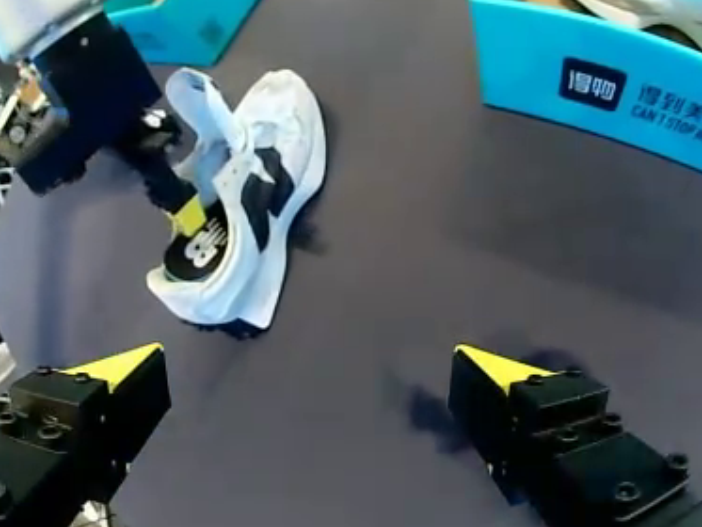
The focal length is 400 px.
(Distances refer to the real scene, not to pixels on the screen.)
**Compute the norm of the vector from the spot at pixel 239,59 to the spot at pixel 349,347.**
About 43.4cm.

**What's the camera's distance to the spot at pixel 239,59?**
I'd say 50.9cm.

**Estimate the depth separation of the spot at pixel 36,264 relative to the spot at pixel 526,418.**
50.5cm more distance.

